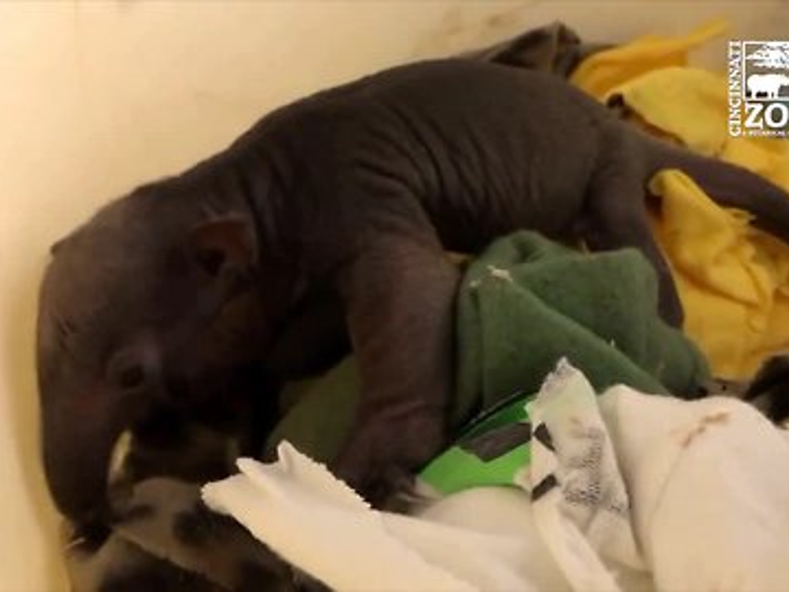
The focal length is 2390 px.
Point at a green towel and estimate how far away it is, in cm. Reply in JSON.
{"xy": [527, 338], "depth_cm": 67.6}
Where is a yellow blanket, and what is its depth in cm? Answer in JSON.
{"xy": [722, 242], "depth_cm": 77.5}
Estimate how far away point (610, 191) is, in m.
0.754
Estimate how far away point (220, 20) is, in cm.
77.6
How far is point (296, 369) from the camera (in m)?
0.736
